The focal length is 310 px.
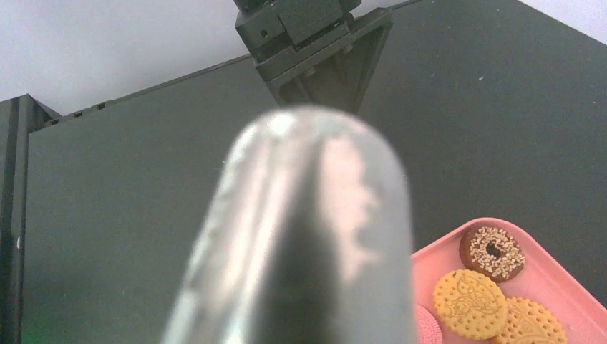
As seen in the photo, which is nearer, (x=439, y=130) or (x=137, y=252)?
(x=137, y=252)

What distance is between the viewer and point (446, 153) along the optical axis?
1.039 feet

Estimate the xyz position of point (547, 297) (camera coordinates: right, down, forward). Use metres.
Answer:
(0.186, 0.093, 0.231)

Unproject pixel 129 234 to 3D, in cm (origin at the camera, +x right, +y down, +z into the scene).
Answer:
(-15.7, 5.7, 28.4)

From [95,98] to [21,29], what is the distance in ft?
0.366

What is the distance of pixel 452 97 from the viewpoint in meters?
0.364

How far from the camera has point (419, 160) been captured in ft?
1.027

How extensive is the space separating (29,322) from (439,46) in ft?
1.752

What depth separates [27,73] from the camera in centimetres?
39.3

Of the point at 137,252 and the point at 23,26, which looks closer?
the point at 137,252

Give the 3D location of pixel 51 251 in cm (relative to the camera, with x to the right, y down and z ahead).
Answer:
(-22.6, 7.1, 27.9)

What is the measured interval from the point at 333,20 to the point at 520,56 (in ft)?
1.276

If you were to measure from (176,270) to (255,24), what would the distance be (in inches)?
8.40

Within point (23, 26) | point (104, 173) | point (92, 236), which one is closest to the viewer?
point (92, 236)

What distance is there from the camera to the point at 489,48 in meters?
0.415

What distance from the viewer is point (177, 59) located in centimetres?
44.9

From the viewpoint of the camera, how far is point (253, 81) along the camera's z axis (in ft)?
1.318

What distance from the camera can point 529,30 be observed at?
0.435 metres

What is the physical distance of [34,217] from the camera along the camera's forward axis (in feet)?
0.987

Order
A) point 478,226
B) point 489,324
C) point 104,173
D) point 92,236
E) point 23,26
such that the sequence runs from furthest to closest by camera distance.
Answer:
point 23,26 → point 104,173 → point 92,236 → point 478,226 → point 489,324

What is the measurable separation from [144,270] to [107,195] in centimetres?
9.9

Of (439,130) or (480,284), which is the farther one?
(439,130)

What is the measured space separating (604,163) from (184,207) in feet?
1.345
